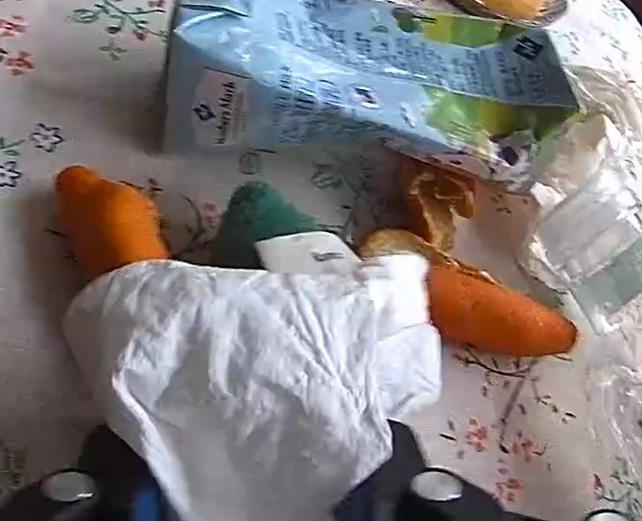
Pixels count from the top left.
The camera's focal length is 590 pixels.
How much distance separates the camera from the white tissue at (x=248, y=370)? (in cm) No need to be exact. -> 9 centimeters.
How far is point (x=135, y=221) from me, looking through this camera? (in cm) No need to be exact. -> 13 centimeters.
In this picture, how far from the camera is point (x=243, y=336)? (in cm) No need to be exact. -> 9 centimeters.
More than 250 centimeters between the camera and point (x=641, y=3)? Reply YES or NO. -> NO.
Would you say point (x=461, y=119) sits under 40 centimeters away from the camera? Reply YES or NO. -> YES.
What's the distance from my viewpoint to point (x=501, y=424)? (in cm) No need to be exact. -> 17 centimeters.
